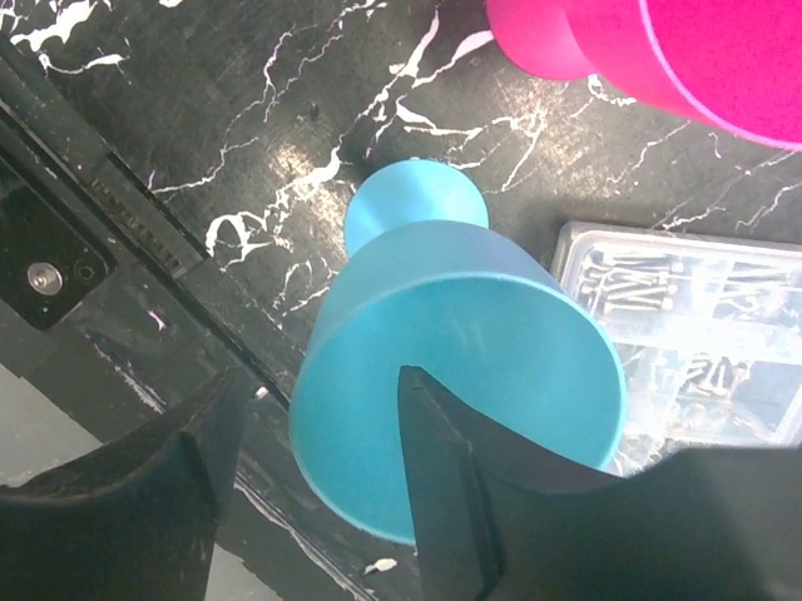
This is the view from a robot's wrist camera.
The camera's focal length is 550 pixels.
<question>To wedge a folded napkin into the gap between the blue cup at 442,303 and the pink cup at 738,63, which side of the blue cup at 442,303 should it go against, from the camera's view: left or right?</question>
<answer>Right.</answer>
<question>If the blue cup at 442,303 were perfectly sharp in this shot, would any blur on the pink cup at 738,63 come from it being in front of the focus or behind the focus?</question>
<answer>In front of the focus.</answer>
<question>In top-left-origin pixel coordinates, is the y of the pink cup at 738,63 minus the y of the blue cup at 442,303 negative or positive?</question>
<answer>Negative.</answer>
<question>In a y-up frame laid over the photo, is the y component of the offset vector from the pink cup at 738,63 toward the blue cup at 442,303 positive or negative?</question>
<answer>Negative.</answer>
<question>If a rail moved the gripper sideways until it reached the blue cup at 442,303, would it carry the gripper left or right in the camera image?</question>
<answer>Right.</answer>
